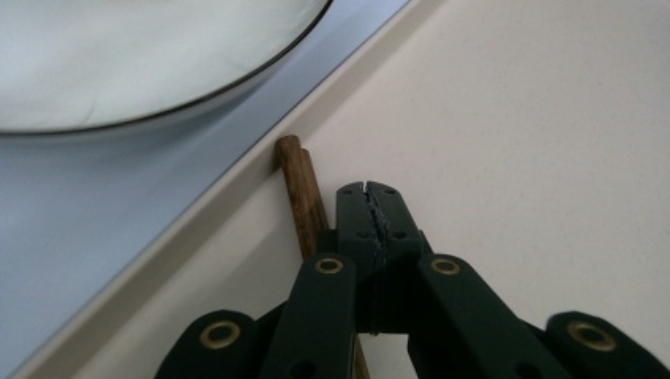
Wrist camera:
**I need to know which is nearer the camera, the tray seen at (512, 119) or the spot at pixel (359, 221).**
spot at pixel (359, 221)

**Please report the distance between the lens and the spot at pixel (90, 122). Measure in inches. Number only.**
4.1

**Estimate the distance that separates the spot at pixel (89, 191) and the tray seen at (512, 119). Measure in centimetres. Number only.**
16.3

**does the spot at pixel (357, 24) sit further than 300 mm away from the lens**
no

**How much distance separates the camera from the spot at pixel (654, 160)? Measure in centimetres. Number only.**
14.8

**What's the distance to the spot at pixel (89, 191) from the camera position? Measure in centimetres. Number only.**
11.1

